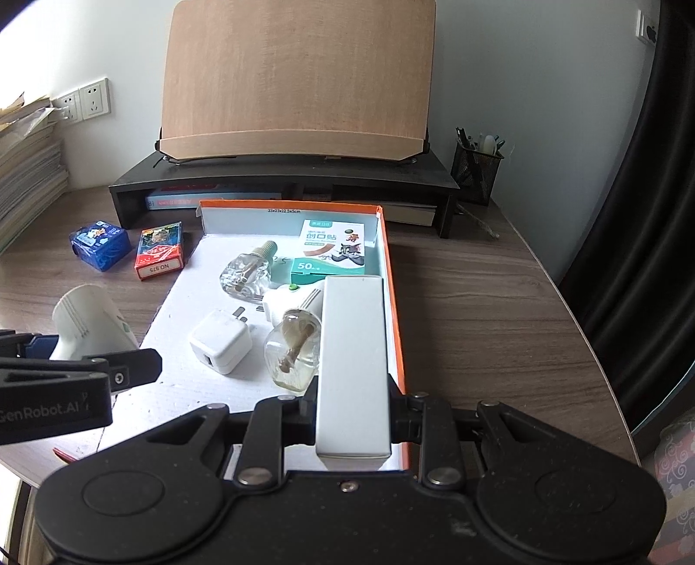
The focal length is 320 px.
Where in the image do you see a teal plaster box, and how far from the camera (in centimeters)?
(332, 254), 31.8 centimeters

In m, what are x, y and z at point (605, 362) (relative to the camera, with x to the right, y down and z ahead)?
(0.599, 0.136, 0.572)

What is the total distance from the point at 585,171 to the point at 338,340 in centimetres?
75.5

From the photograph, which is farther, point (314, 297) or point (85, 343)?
point (314, 297)

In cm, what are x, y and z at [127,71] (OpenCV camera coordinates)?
(-43.3, -45.3, 38.9)

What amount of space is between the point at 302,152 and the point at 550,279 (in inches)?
14.79

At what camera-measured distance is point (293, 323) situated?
234 millimetres

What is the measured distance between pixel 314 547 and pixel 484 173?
56.9cm

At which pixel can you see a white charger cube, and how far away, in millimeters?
[221,343], 234 millimeters

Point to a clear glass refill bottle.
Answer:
(246, 274)

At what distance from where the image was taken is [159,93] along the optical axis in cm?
43.4

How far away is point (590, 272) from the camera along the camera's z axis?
2.043 ft

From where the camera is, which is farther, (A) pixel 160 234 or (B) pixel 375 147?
(B) pixel 375 147

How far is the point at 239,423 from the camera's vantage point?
85 mm

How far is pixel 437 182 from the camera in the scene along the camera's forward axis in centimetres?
38.2

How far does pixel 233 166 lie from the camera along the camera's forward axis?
39.0 cm

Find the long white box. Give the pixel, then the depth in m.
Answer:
(353, 365), 0.105 m

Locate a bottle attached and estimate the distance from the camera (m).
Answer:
(295,343), 0.229 m

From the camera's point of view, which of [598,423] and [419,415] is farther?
[598,423]

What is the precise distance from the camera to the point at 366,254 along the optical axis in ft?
1.15

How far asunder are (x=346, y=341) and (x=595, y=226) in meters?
0.76

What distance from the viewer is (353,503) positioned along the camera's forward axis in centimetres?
5.0
